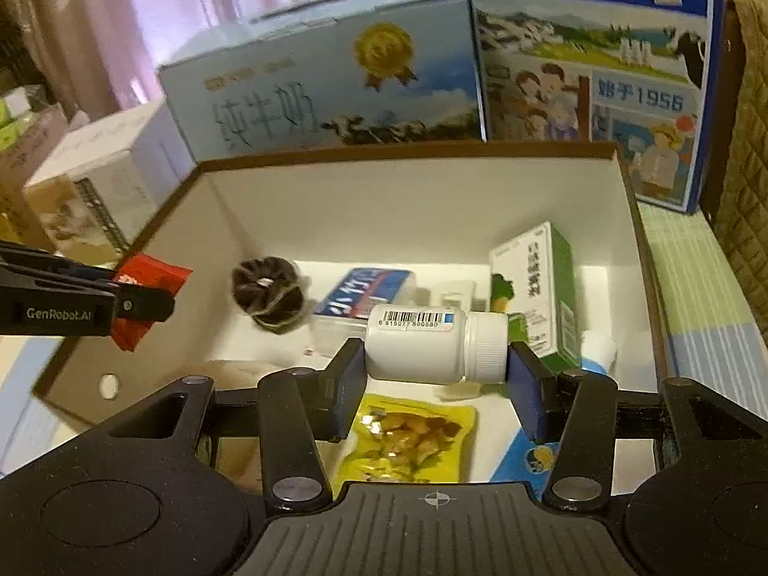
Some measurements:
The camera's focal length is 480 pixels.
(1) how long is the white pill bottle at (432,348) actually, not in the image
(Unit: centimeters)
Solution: 4.2
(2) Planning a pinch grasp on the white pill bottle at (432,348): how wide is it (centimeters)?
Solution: 2.4
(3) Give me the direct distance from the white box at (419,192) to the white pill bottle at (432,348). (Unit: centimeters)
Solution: 22.9
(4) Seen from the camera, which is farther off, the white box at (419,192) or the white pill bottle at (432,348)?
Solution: white box
